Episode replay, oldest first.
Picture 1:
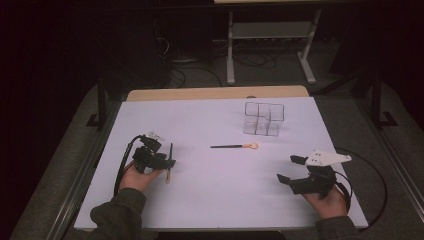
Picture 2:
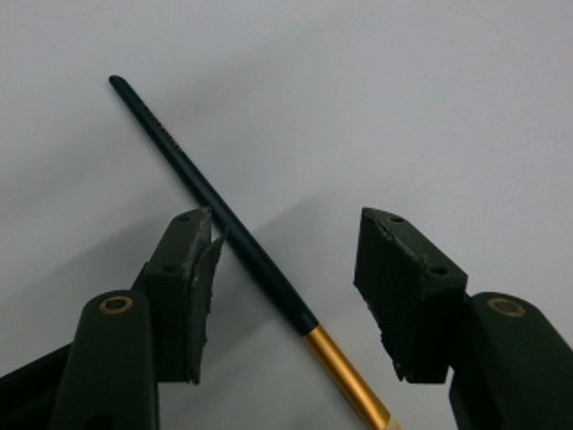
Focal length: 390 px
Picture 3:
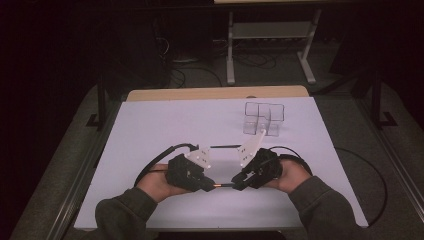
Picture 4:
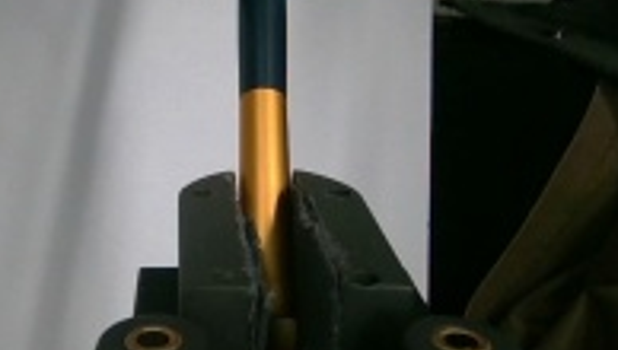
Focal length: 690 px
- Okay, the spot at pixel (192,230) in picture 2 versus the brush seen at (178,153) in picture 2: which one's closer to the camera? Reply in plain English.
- The nearer one is the spot at pixel (192,230) in picture 2.
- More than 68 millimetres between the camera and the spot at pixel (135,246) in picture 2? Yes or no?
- yes
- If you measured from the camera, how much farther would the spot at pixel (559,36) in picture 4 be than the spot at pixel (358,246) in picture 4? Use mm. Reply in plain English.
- Roughly 315 millimetres.
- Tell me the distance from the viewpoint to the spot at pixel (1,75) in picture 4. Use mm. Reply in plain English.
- Estimated at 210 millimetres.
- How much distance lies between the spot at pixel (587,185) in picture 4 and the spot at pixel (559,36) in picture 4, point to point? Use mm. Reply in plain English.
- It comes to 91 millimetres.
